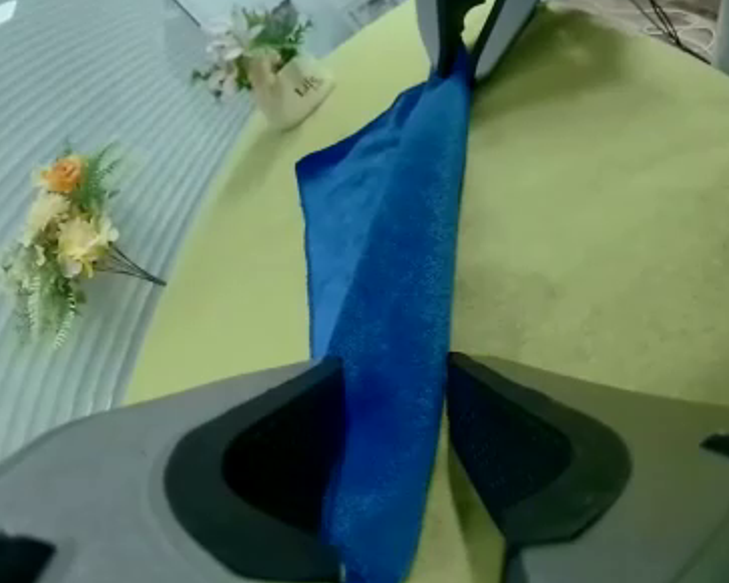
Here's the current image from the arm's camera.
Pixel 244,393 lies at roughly 8.0cm from the camera.
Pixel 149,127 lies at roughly 45.2cm from the camera.
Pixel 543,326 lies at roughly 10.5cm from the camera.
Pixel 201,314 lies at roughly 29.3cm from the camera.
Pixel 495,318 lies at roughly 11.9cm from the camera.
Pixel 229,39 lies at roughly 28.2cm from the camera.
